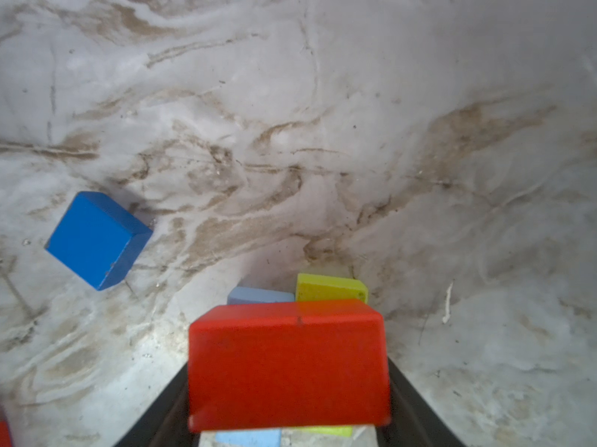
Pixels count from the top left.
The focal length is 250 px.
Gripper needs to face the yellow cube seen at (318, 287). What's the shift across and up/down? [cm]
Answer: 1.4cm right, 1.6cm up
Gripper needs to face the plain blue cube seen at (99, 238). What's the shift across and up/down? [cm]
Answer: 8.0cm left, 3.3cm up
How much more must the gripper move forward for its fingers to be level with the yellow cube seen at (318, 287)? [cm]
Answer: approx. 2.1cm
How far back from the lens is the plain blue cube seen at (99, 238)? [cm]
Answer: approx. 10.7cm
